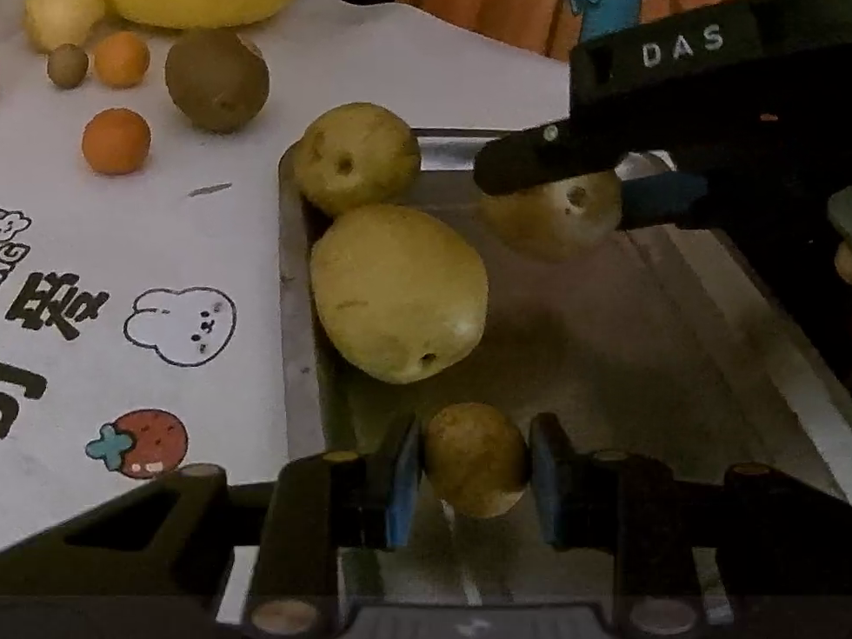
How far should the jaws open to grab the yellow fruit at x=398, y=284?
Roughly 5.2 cm
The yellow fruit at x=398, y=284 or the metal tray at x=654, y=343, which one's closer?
The yellow fruit
